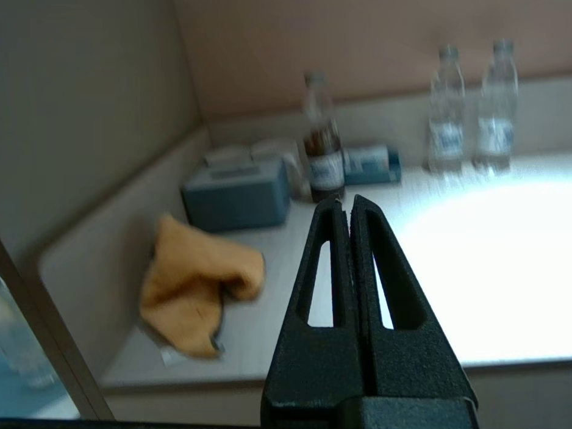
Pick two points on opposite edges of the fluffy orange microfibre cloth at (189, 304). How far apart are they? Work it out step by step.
Physical size ≈ 14.6 cm
Edges: (173, 345), (218, 236)
Apparent size = sqrt((218 - 173)^2 + (345 - 236)^2) = 118 px
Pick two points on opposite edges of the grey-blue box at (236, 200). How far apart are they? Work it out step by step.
Physical size ≈ 10.8 cm
Edges: (232, 168), (240, 229)
Apparent size = sqrt((240 - 232)^2 + (229 - 168)^2) = 62 px
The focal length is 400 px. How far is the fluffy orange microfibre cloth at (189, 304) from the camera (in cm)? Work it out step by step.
Distance = focal length * physical size / apparent size = 400 * 14.6 / 118 = 49.5 cm
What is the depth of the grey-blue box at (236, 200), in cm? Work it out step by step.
Distance = focal length * physical size / apparent size = 400 * 10.8 / 62 = 69.7 cm
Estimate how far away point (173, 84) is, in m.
0.693
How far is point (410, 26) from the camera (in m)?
0.726
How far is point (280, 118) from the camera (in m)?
0.796
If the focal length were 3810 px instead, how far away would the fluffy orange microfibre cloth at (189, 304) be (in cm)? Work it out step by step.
Distance = focal length * physical size / apparent size = 3810 * 14.6 / 118 = 471.4 cm
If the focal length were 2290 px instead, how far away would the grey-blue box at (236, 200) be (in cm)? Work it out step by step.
Distance = focal length * physical size / apparent size = 2290 * 10.8 / 62 = 398.9 cm
